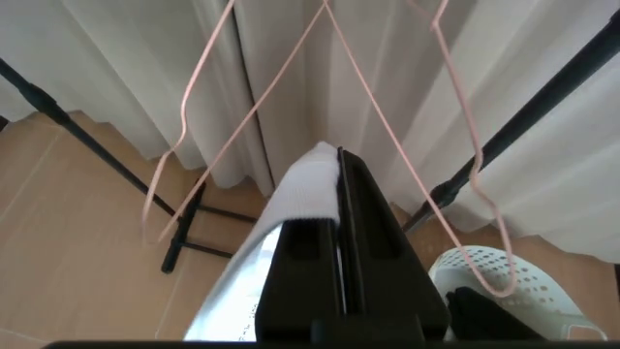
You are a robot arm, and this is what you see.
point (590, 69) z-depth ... 23.0 centimeters
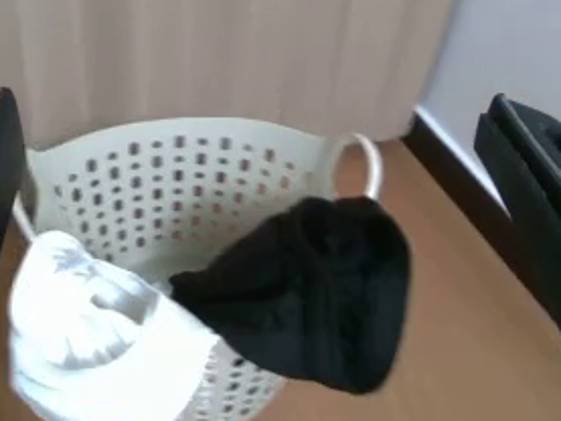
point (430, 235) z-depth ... 133.6 centimeters
